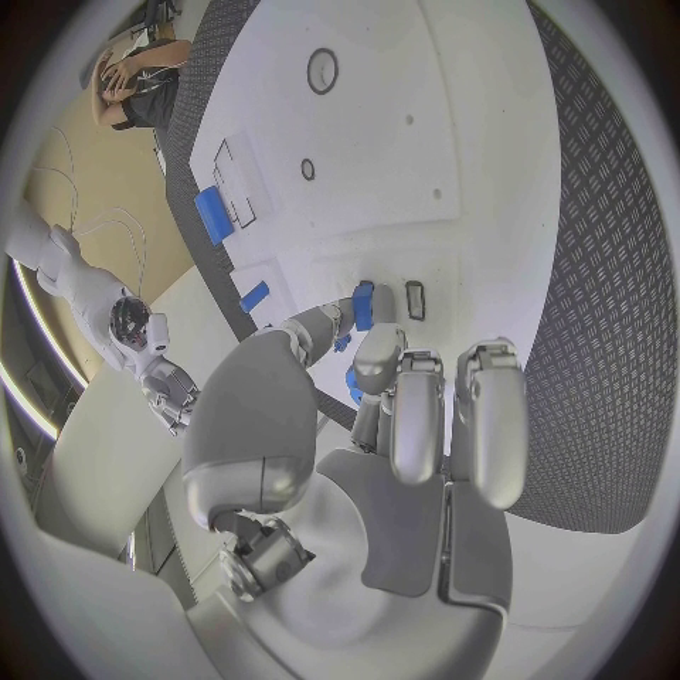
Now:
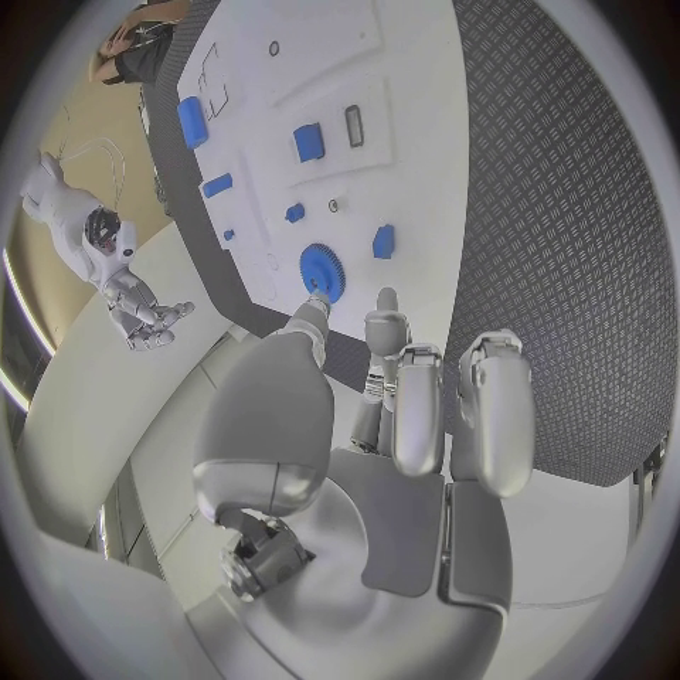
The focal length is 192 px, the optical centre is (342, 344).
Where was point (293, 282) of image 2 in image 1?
[336, 379]
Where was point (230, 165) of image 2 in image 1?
[264, 272]
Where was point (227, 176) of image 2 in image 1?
[262, 285]
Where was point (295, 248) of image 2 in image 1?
[339, 358]
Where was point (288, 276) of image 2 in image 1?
[330, 373]
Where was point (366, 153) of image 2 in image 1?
[427, 326]
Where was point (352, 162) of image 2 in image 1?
[410, 328]
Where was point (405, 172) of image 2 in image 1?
[465, 346]
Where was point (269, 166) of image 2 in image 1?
[310, 288]
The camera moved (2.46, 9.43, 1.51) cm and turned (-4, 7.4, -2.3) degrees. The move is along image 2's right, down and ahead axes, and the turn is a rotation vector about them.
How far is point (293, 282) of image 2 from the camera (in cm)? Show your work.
Match in image 1: (336, 379)
Lens distortion: too large to triangulate
Estimated depth ≈ 27.3 cm
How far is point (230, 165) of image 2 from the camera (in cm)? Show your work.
Match in image 1: (264, 272)
Lens distortion: too large to triangulate
Estimated depth ≈ 17.8 cm
